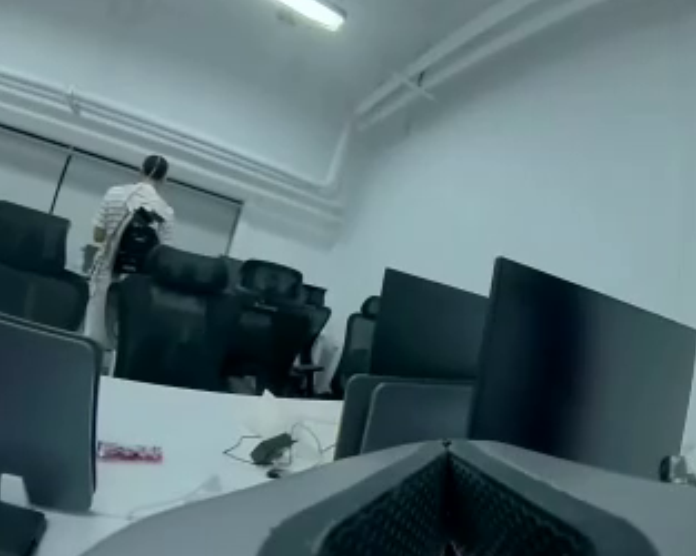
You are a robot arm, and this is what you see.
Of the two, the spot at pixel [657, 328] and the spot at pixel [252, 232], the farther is the spot at pixel [252, 232].
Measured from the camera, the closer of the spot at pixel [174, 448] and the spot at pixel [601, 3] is the spot at pixel [174, 448].
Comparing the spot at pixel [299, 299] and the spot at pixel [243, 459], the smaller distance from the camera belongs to the spot at pixel [243, 459].
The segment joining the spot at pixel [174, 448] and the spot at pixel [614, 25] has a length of 2.6m.
